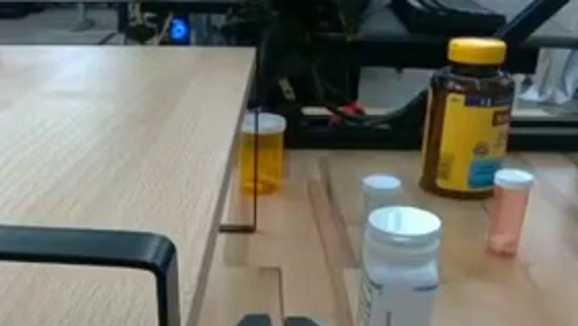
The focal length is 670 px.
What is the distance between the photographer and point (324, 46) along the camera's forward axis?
67.6 cm

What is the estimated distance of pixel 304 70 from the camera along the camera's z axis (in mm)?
672

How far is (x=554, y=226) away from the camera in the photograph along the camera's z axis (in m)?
0.438

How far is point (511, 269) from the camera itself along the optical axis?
1.273ft

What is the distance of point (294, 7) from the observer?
0.638 meters

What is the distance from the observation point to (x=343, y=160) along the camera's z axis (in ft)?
1.835

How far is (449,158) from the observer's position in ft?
1.801

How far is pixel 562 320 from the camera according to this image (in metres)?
0.343

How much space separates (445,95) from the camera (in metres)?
0.551
